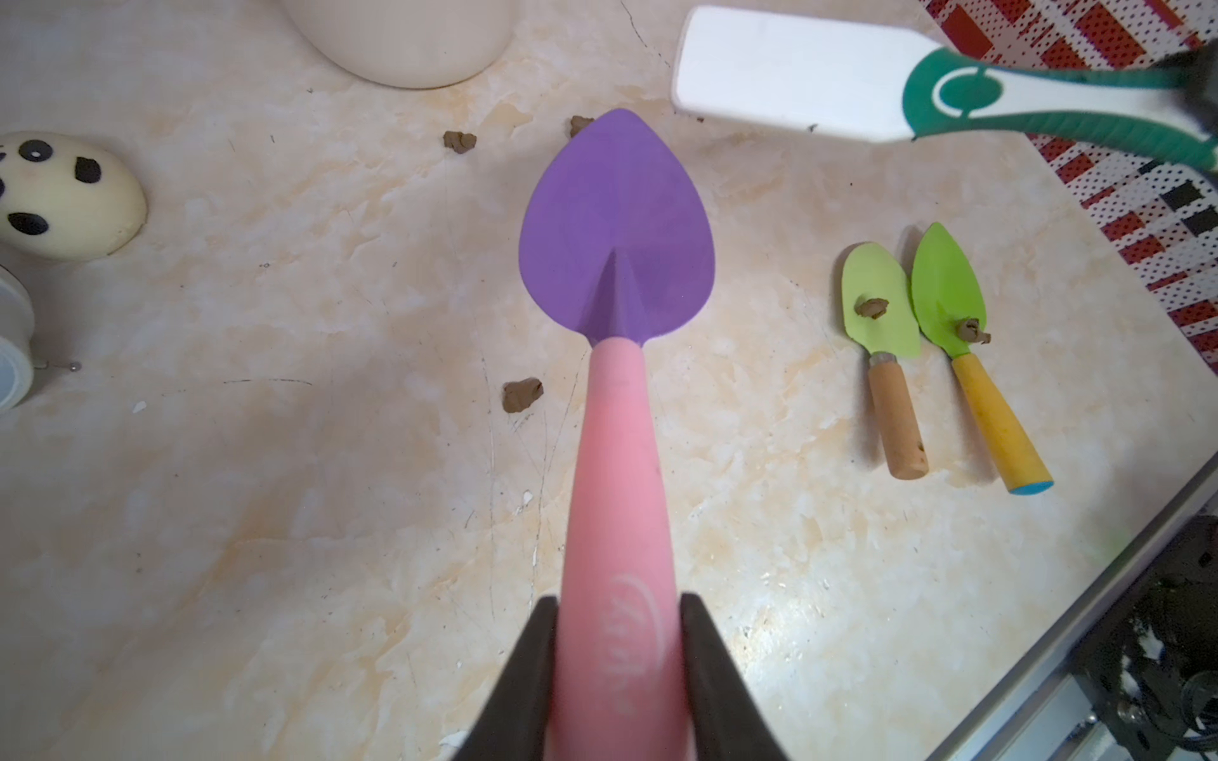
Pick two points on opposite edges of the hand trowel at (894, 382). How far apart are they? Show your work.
Actual size ≈ 18.6 cm
Opposite edges: (861, 244), (917, 477)
Size in the image = √((917 - 861)² + (477 - 244)²) = 240 px
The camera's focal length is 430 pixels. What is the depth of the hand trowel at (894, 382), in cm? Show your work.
Depth = focal length · actual size / size in the image = 430 · 18.6 / 240 = 33.3 cm
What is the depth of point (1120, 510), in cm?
34.1
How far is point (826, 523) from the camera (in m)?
0.295
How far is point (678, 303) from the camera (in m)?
0.152
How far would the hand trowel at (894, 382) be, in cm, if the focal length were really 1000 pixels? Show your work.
Depth = focal length · actual size / size in the image = 1000 · 18.6 / 240 = 77.5 cm
